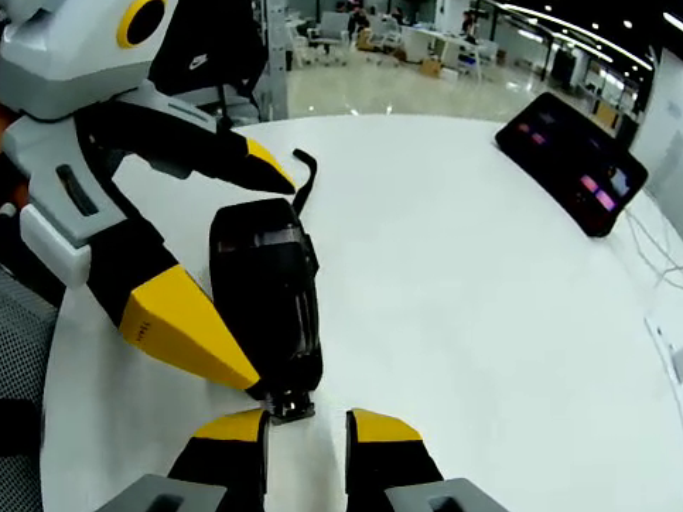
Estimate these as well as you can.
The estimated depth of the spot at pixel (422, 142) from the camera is 38.4 cm.
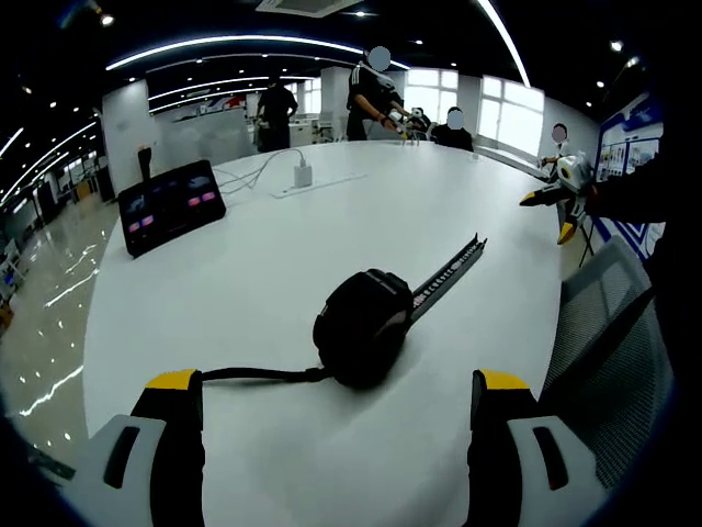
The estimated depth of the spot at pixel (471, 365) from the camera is 20.3 cm.
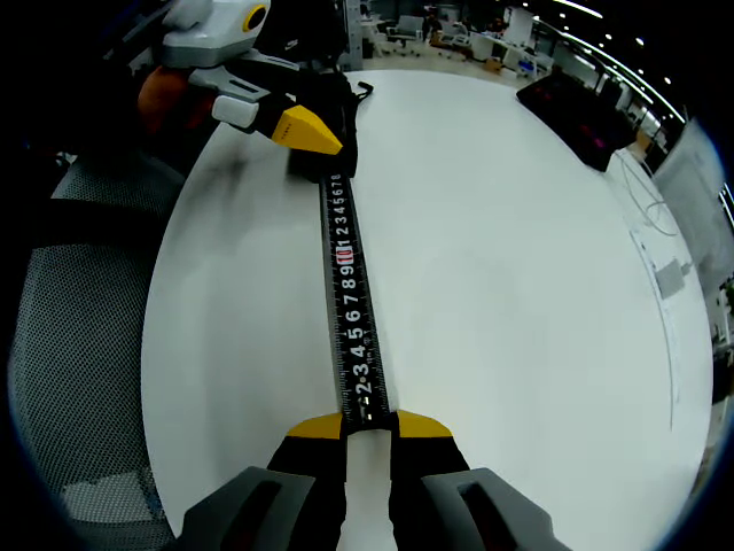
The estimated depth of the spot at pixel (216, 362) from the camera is 14.2 cm.
